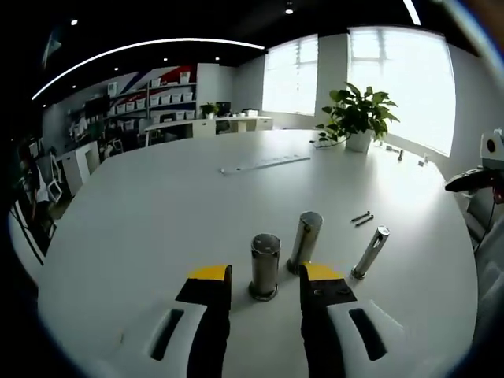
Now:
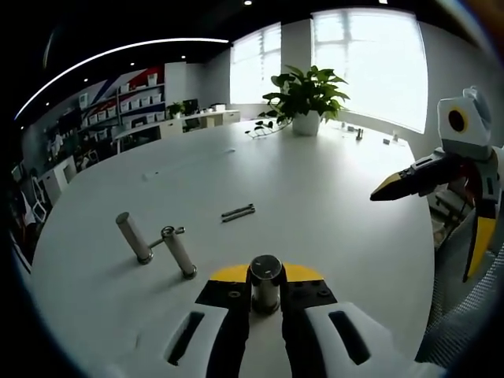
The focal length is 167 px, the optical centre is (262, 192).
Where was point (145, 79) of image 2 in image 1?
[177, 76]
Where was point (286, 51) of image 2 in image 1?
[323, 64]
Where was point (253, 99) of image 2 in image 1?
[285, 108]
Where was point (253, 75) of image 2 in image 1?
[288, 84]
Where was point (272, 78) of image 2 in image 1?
[332, 93]
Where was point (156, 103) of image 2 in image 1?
[187, 101]
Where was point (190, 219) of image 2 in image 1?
[323, 223]
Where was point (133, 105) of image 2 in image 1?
[163, 100]
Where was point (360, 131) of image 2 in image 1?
[400, 151]
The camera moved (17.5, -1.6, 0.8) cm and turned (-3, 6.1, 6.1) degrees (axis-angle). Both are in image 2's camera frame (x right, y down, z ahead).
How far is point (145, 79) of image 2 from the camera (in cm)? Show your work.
Same point in image 1: (177, 76)
Lens distortion: too large to triangulate
Estimated depth ≈ 324.8 cm
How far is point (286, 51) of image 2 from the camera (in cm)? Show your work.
Same point in image 1: (323, 64)
Lens distortion: too large to triangulate
Estimated depth ≈ 213.1 cm
